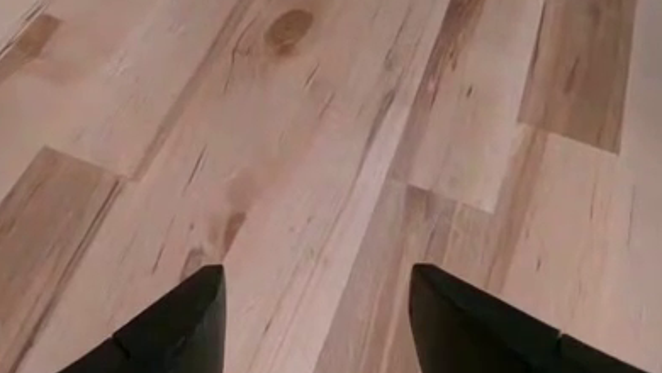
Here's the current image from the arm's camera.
<question>Camera-wise, point (90,251) or point (415,2), which is closer?</question>
<answer>point (90,251)</answer>
<question>Please compute the straight-line distance between point (236,192) and point (90,251).</question>
<answer>5.8 centimetres</answer>
<question>Is point (255,58) out past 10 centimetres from the camera?</question>
<answer>yes</answer>
<question>Checking: how far is point (628,141) from my camera right now?</question>
<answer>24.6 centimetres</answer>
<question>Answer this for the image: point (236,192) closer to the camera than point (114,34)?</question>
<answer>yes</answer>
